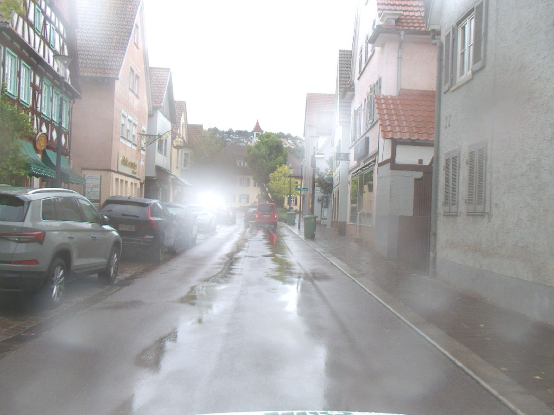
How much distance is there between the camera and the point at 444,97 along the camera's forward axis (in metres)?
12.3

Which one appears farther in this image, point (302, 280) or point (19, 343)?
point (302, 280)

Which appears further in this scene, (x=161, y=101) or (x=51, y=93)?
(x=161, y=101)

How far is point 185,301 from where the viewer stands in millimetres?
9012

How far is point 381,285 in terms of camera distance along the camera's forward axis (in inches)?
422

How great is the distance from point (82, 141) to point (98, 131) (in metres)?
0.98

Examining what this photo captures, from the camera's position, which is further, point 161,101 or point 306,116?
point 306,116

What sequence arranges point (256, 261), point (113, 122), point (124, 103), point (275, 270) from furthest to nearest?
point (124, 103) → point (113, 122) → point (256, 261) → point (275, 270)

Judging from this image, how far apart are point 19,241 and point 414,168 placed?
12564 mm

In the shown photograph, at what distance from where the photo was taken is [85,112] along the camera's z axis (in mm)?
28631

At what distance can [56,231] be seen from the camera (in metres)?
7.76

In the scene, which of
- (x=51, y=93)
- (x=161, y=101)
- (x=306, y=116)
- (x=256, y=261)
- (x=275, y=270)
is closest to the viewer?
(x=275, y=270)

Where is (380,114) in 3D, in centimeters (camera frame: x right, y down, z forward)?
(337, -289, 1825)

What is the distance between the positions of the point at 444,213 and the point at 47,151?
51.6 ft

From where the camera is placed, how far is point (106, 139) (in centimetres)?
2877

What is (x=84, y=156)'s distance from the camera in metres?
28.7

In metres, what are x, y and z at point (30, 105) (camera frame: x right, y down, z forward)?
(-8.48, -3.36, 19.29)

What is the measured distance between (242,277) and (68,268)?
488 centimetres

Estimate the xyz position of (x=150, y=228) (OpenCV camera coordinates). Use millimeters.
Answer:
(-3291, 509, 14579)

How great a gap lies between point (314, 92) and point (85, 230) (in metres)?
69.4

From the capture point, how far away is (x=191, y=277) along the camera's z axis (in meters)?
11.8

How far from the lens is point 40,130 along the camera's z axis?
20.5m

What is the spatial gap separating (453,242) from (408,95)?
920cm
